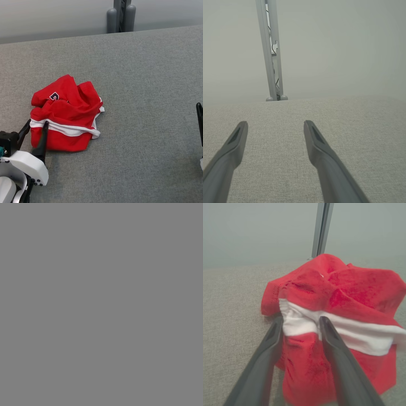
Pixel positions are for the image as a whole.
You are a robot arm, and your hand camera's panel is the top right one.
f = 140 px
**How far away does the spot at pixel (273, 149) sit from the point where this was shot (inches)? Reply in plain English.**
The range from the camera to the spot at pixel (273, 149) is 9.5 in.

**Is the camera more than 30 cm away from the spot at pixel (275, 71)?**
yes

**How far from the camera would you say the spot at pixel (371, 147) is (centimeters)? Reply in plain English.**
The camera is separated from the spot at pixel (371, 147) by 26.2 cm.

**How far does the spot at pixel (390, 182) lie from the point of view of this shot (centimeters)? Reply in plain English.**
From the viewpoint of this photo, the spot at pixel (390, 182) is 20.5 cm away.

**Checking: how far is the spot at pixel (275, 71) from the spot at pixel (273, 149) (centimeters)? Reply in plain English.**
As the crow flies, the spot at pixel (275, 71) to the spot at pixel (273, 149) is 49.7 cm.

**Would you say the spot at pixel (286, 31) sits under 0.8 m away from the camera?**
yes

